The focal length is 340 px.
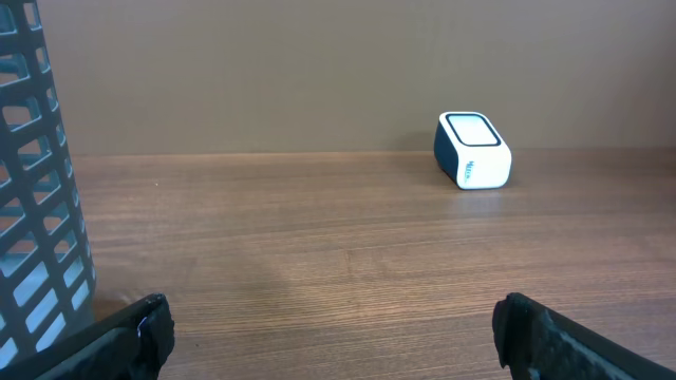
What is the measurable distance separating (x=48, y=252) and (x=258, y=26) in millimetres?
421

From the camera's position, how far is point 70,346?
6.4cm

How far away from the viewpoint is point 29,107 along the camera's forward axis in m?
0.187

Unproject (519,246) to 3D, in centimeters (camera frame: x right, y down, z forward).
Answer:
(21.6, 6.6, 40.8)

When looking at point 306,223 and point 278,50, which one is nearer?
point 306,223

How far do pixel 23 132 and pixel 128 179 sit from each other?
0.351 meters

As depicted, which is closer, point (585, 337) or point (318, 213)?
point (585, 337)

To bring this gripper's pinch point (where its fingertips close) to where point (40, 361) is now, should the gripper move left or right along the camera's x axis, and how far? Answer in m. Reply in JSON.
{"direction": "left", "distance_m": 0.051}

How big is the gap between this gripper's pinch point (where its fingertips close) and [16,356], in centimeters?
21.4

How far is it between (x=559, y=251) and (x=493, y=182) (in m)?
0.153

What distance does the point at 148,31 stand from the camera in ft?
1.625

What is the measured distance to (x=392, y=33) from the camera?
0.544m

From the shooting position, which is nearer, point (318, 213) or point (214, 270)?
point (214, 270)

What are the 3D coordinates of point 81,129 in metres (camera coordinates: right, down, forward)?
(-0.415, -0.100, 0.549)

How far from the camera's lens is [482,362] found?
27.3 cm

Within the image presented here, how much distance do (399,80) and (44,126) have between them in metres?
0.498

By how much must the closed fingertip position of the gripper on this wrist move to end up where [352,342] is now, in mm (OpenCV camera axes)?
(13, 92, 188)

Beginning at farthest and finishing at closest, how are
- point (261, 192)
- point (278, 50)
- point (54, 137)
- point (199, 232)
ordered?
point (278, 50) → point (261, 192) → point (199, 232) → point (54, 137)

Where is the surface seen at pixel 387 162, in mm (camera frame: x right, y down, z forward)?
(85, -50, 599)

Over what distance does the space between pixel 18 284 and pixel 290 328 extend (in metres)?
0.184

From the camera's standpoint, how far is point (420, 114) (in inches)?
24.46

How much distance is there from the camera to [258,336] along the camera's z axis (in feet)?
0.934

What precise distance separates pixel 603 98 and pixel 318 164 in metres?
0.567

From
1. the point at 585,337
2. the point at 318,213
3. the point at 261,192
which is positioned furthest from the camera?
the point at 261,192

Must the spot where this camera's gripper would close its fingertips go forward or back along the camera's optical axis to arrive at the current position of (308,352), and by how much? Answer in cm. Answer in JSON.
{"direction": "forward", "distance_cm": 17.9}

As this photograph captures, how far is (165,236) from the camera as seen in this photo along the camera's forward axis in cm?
39.4

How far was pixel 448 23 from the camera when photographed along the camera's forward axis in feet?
1.797
